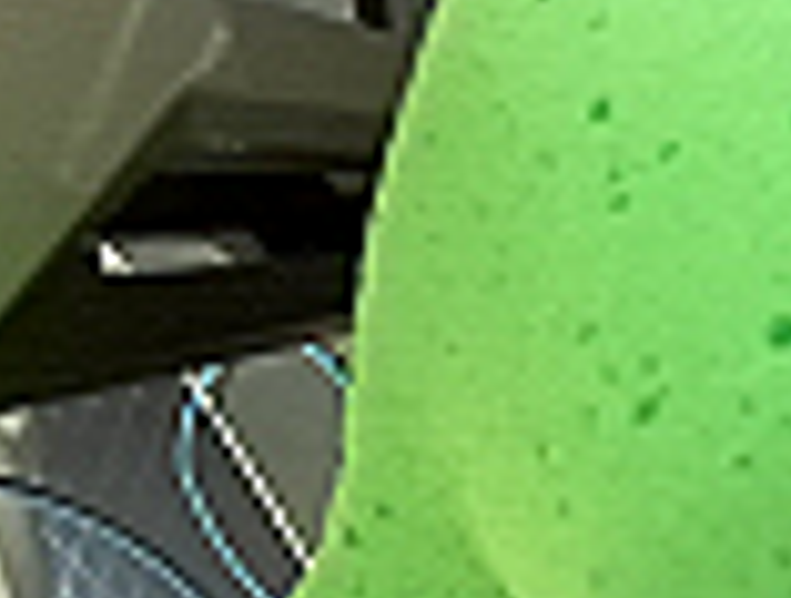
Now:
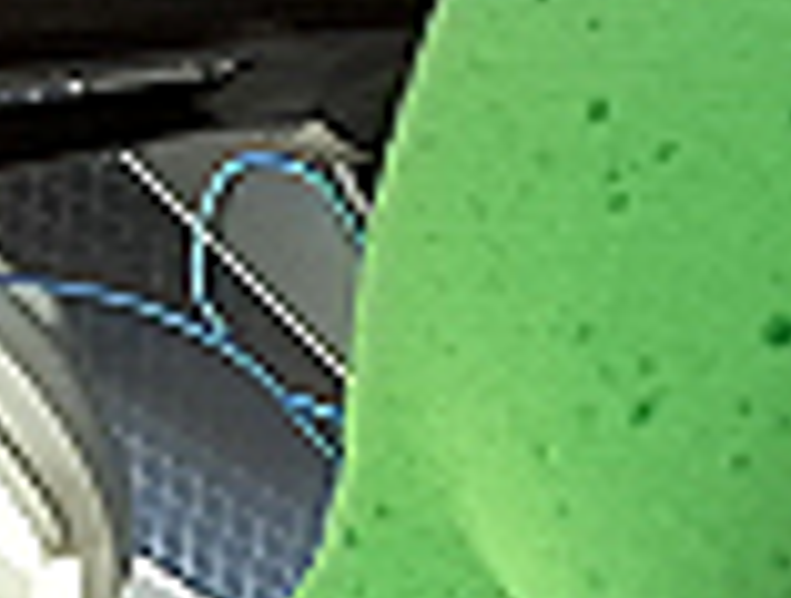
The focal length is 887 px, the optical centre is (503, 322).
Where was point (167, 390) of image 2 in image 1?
[117, 510]
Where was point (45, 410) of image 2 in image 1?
out of view
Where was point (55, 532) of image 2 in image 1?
out of view
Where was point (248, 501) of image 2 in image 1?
out of view
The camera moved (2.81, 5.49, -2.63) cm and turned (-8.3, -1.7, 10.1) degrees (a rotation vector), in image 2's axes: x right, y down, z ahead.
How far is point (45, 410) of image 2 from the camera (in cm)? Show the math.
In image 1: out of view, so can't triangulate
Depth ≈ 63.0 cm
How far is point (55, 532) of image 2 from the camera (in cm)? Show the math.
In image 1: out of view, so can't triangulate
Depth ≈ 63.7 cm
